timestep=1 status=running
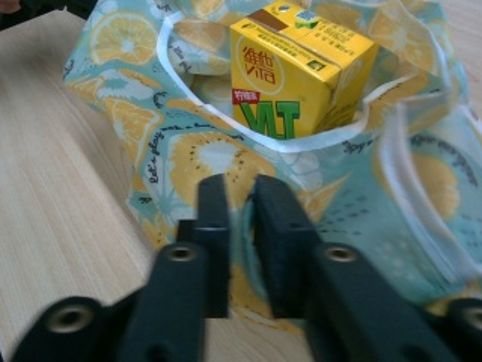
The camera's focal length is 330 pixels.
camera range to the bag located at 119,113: 18 centimeters
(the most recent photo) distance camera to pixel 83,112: 30 centimeters
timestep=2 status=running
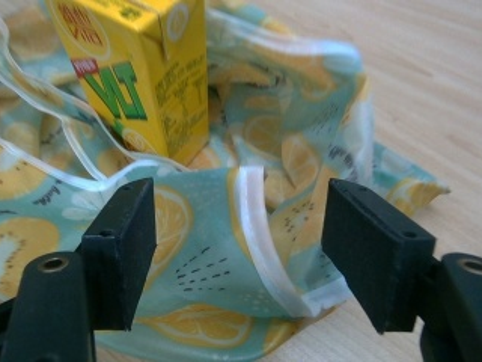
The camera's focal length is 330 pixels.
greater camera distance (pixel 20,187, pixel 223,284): pixel 20,187
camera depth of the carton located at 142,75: 14 centimeters
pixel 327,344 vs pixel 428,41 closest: pixel 327,344
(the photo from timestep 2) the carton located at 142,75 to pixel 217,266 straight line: 9 centimeters
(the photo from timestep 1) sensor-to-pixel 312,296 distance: 7 centimeters
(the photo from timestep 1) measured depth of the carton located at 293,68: 16 centimeters
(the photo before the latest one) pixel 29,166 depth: 26 centimeters
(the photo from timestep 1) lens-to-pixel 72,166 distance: 26 centimeters
